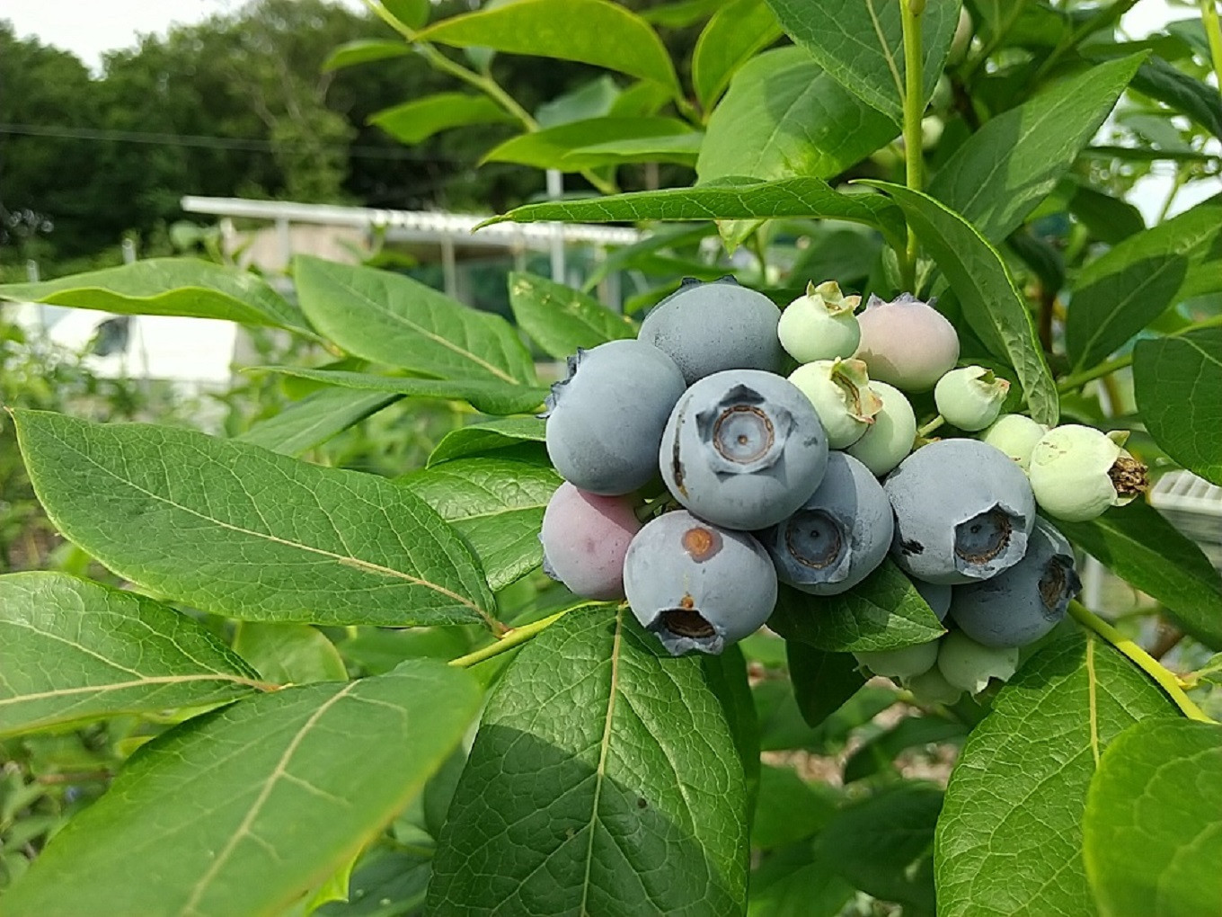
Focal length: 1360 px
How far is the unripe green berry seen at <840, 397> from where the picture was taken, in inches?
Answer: 5.6in
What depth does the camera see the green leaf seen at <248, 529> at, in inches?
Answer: 6.0in
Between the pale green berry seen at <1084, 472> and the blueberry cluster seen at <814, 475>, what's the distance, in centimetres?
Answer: 3.2cm
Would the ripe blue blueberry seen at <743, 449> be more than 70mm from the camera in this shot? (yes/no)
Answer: yes
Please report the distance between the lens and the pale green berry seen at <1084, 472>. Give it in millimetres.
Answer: 146mm
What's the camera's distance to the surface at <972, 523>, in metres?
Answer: 0.142m
